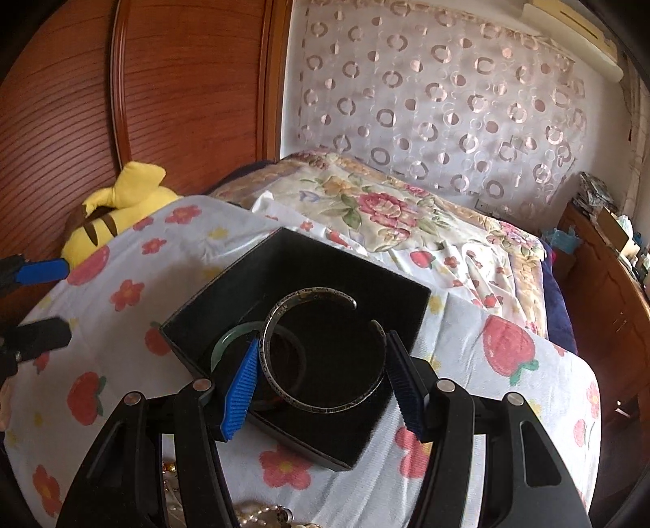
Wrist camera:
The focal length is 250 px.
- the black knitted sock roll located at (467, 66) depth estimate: black knitted sock roll not visible
- black open box position in the image: (252, 284)
